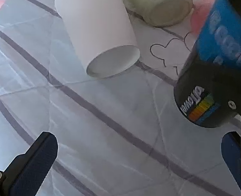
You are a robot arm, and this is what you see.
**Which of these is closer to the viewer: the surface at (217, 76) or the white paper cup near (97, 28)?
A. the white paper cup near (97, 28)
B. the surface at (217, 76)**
B. the surface at (217, 76)

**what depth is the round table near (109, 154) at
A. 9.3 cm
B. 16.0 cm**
B. 16.0 cm

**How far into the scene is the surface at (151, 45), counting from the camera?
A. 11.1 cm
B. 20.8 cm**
B. 20.8 cm

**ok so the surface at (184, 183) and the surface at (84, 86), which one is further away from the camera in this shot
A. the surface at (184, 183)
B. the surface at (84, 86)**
B. the surface at (84, 86)

